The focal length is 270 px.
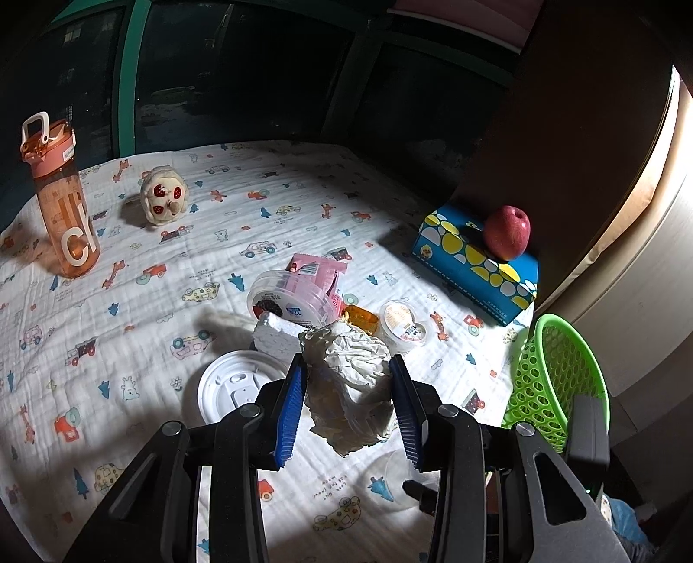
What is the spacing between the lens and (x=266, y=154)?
568mm

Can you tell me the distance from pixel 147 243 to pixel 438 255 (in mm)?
461

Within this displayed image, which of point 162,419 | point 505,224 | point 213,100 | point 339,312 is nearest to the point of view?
point 162,419

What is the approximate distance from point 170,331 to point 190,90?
49.6 cm

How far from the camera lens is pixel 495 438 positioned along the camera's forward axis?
0.066 metres

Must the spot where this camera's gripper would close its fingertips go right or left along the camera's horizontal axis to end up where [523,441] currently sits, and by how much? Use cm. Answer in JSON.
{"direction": "right", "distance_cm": 5.2}

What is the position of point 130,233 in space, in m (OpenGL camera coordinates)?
(-0.337, 0.096, -0.307)

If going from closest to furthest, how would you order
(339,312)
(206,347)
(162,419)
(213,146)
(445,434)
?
1. (445,434)
2. (162,419)
3. (206,347)
4. (339,312)
5. (213,146)

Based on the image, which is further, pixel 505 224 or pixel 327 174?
pixel 327 174

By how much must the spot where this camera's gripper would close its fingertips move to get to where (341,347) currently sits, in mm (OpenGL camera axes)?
(-2, 12, 19)

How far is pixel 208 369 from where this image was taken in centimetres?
21.8

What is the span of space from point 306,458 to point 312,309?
13.8 cm

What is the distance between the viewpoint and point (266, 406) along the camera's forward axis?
80mm

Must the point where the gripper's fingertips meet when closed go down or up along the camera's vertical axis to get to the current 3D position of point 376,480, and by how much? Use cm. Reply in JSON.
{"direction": "down", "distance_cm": 14.1}

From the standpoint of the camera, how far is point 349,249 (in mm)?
423

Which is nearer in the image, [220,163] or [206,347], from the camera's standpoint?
[206,347]

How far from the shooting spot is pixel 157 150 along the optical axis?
15.83 inches

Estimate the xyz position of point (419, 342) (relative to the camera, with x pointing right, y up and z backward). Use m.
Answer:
(0.084, -0.054, -0.292)

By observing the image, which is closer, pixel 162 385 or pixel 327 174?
pixel 162 385

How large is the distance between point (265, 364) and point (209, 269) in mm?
157

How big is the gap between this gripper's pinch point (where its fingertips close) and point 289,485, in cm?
15.2

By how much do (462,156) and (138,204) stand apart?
723mm

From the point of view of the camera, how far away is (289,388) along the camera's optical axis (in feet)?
0.297

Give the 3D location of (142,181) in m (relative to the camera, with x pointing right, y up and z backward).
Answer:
(-0.407, 0.227, -0.382)

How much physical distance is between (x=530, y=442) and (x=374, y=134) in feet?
2.753

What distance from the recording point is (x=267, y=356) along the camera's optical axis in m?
0.246

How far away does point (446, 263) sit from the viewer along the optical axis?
0.421m
